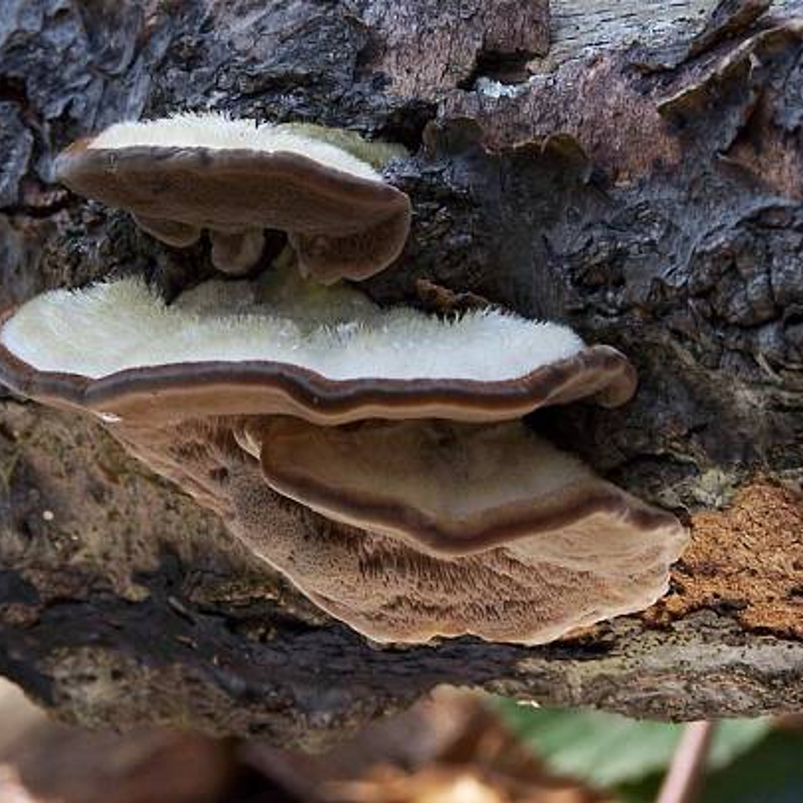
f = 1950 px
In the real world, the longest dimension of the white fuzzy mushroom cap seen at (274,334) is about 5.9 centimetres.
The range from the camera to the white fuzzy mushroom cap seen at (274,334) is 19.6 centimetres.
